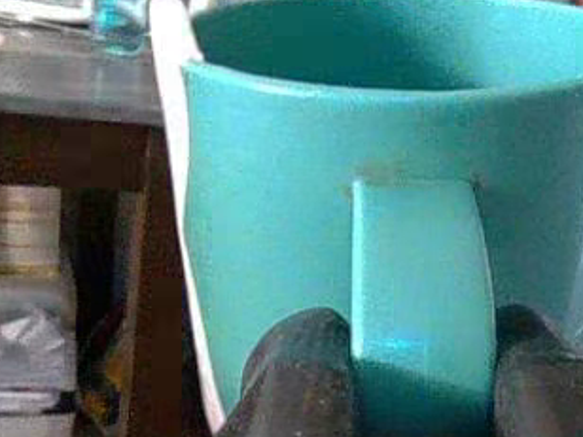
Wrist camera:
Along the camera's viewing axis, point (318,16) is eighteen centimetres out.
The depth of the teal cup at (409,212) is nine centimetres.
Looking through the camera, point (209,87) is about eleven centimetres away.
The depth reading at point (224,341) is thirteen centimetres.
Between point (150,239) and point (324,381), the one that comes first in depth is point (324,381).
